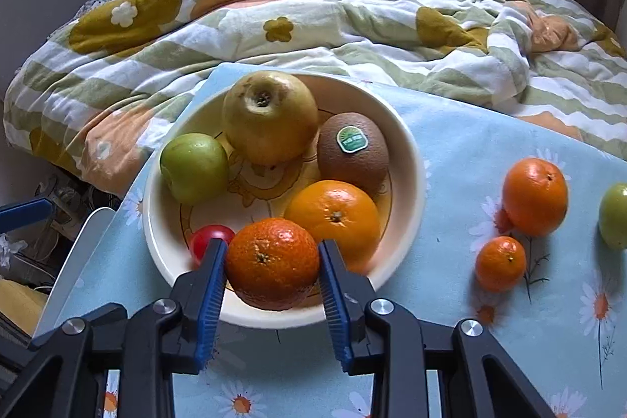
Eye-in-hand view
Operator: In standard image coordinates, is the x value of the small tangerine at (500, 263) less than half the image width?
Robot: no
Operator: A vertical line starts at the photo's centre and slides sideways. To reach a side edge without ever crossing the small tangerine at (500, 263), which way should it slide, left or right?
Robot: left
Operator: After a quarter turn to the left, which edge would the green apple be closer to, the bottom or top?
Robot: bottom
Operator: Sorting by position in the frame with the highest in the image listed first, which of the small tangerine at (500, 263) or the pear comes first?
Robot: the pear
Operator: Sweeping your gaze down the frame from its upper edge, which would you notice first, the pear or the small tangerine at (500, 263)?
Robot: the pear
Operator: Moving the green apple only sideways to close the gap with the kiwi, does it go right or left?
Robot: right
